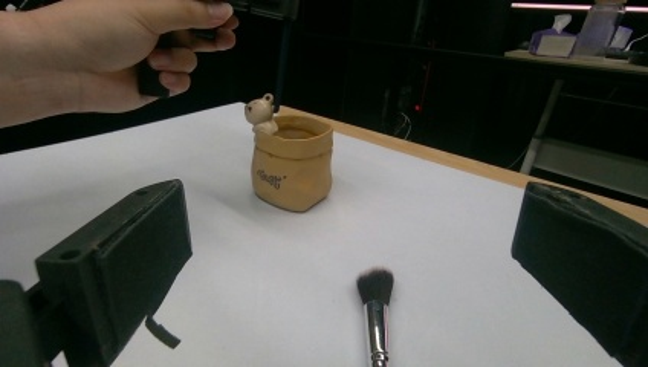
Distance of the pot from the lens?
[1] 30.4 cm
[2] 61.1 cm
[1]
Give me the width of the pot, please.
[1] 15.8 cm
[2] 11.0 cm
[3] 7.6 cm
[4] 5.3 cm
[3]
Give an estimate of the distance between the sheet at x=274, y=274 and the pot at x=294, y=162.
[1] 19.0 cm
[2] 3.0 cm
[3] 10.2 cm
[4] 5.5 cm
[3]
